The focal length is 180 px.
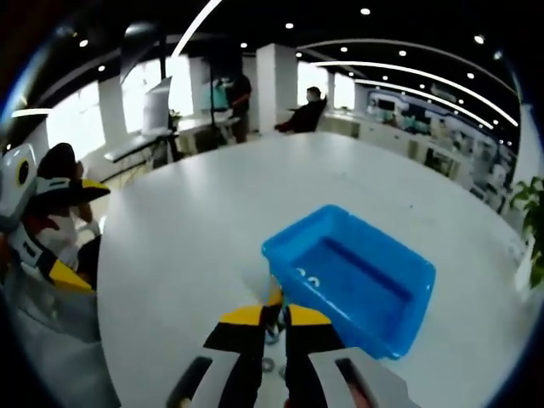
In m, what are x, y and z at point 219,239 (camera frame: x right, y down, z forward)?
(-0.083, 0.034, 0.263)

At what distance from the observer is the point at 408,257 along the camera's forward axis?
164 mm

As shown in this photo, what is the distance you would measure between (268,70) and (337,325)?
12.970ft

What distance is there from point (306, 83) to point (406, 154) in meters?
3.399

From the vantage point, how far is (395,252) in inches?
6.96

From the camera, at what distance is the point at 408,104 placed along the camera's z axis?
3150mm

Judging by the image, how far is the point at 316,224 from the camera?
0.231 m

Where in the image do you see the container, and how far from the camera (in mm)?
(373,314), 158 mm

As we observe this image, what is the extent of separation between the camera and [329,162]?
0.536 m

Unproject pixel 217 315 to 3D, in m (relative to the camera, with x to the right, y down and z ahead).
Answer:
(-0.061, 0.106, 0.166)

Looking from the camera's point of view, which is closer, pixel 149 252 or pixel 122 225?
pixel 149 252

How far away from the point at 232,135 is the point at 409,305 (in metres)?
2.515

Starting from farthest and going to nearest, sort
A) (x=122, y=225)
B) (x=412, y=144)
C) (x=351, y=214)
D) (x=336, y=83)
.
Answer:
(x=336, y=83)
(x=412, y=144)
(x=122, y=225)
(x=351, y=214)

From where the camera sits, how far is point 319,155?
0.596 metres

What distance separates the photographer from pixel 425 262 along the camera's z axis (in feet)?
0.482

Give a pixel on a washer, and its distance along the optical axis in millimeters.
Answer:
(268, 365), 124 millimeters

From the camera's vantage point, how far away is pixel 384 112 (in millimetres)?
3487

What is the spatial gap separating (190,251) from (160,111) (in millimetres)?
631

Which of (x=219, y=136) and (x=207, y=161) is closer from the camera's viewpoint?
(x=207, y=161)
